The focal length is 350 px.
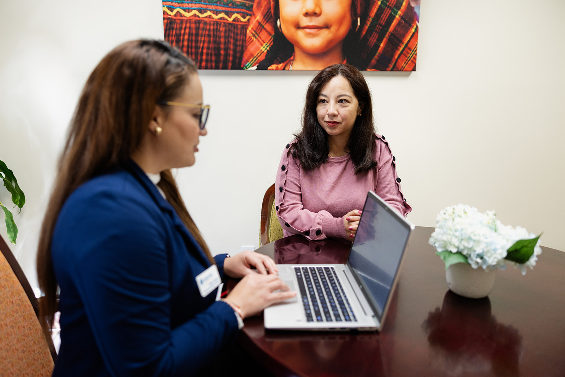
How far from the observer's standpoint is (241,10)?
2375 mm

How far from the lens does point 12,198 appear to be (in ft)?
7.59

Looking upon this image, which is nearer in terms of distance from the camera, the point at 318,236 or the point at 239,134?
the point at 318,236

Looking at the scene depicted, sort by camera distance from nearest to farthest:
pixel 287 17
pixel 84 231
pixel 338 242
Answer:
pixel 84 231 < pixel 338 242 < pixel 287 17

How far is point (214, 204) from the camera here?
8.80 feet

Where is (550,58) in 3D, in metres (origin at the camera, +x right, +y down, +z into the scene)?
(1.99, -0.96, 2.59)

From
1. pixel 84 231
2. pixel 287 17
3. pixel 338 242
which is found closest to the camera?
pixel 84 231

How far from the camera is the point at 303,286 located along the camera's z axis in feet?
3.33

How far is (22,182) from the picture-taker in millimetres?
2486

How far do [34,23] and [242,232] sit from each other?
202 cm

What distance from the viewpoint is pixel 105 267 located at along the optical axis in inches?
24.6

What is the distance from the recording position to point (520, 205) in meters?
2.78

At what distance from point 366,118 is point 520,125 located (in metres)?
1.61

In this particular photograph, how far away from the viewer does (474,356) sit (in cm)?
74

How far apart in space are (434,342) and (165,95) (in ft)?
2.69

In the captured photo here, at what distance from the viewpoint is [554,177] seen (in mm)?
2752

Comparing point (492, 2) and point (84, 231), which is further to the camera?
point (492, 2)

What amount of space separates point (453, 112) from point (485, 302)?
6.61 ft

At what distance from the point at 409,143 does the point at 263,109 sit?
1.14m

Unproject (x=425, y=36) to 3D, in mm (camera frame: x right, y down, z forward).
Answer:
(1031, -1096, 2518)

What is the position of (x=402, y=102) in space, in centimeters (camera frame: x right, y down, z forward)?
(89, -64, 259)

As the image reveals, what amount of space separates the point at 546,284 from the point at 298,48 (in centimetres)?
200

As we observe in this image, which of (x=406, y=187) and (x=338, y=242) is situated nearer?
(x=338, y=242)
